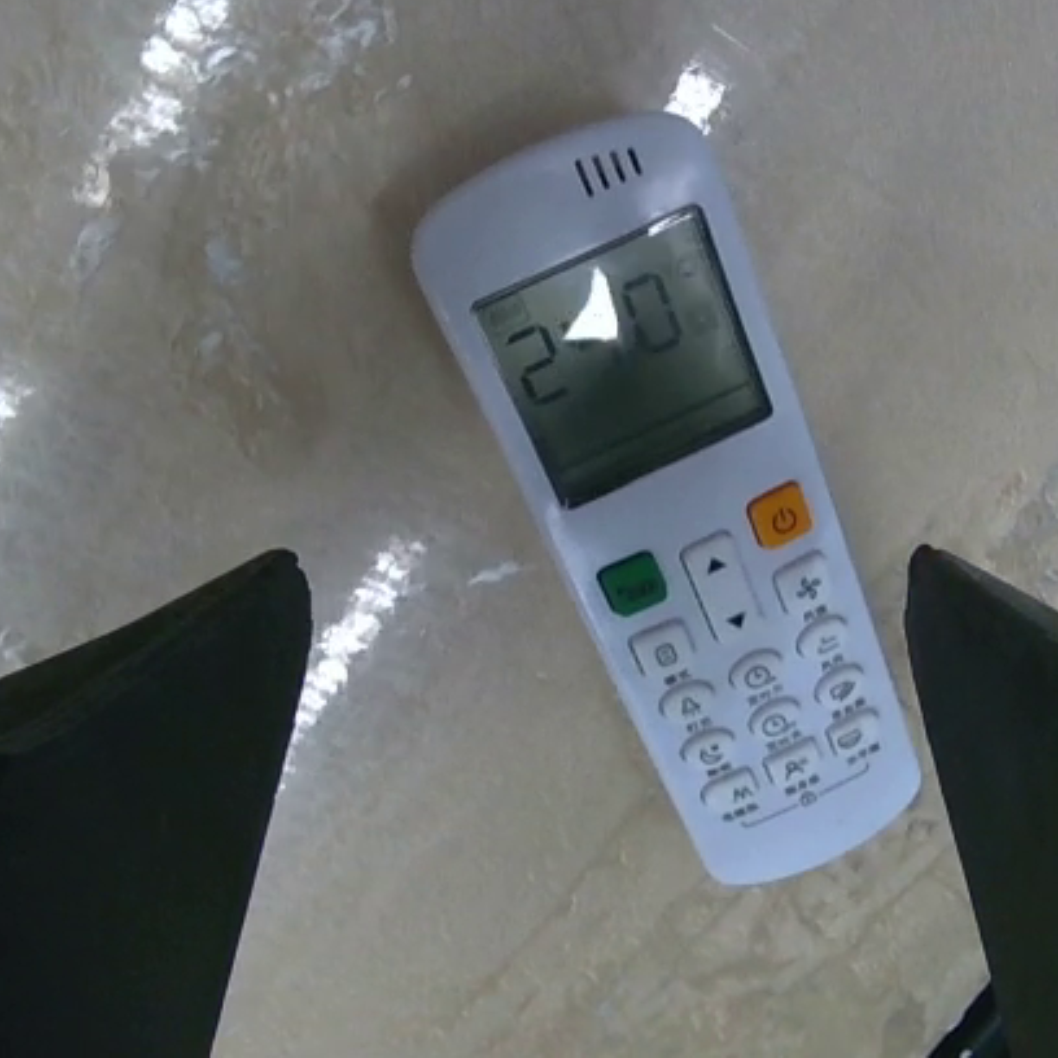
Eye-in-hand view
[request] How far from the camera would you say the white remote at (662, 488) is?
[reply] The camera sees the white remote at (662, 488) at a depth of 0.161 meters.
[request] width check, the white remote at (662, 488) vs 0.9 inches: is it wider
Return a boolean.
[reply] true
